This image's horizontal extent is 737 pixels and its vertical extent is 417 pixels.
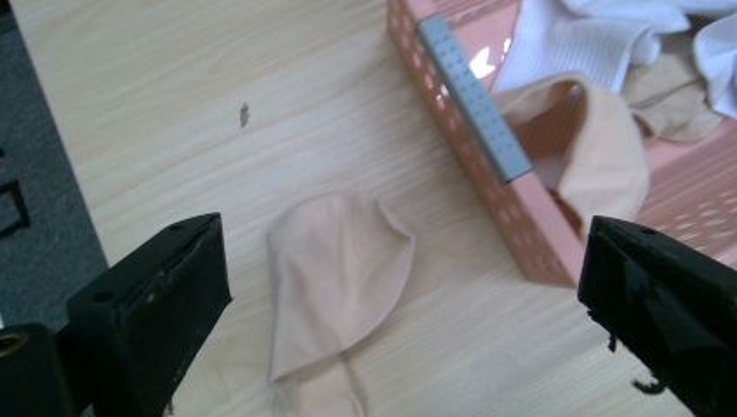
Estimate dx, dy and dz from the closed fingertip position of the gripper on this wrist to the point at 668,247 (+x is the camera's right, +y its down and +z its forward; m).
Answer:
(0.048, 0.000, -0.042)

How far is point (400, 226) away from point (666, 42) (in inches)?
7.63

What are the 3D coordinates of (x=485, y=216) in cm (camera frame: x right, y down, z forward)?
(7.2, 0.5, 23.2)

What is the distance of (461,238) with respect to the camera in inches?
9.04

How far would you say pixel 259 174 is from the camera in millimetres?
236

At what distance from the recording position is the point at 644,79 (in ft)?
0.72

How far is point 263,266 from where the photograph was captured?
0.743 ft

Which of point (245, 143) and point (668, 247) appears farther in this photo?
point (245, 143)

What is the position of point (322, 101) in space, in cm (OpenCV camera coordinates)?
(-3.0, -7.0, 24.5)

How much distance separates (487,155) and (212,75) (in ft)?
0.62

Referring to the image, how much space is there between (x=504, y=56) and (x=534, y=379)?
202mm

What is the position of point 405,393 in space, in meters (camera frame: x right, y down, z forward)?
(0.021, 0.105, 0.215)

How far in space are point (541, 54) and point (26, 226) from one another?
109.5 centimetres

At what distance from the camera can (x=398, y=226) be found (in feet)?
0.76

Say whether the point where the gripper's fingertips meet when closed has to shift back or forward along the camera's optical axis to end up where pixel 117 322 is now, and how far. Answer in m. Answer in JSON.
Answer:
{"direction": "back", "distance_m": 0.057}

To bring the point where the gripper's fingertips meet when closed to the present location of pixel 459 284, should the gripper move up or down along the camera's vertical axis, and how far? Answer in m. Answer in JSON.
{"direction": "down", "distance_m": 0.037}

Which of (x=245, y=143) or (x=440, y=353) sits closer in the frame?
(x=440, y=353)

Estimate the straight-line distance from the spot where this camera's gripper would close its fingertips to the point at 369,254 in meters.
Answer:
0.12

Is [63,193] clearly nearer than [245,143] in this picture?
No

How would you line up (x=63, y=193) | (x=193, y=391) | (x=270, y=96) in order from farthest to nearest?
1. (x=63, y=193)
2. (x=270, y=96)
3. (x=193, y=391)

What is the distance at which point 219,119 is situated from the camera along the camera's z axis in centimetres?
24.2

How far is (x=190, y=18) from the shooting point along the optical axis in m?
0.26

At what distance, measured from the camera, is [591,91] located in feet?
0.61

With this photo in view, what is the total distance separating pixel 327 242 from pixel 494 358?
11.9 centimetres

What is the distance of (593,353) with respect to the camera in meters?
0.22

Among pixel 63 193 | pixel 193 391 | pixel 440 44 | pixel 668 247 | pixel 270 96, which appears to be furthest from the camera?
pixel 63 193
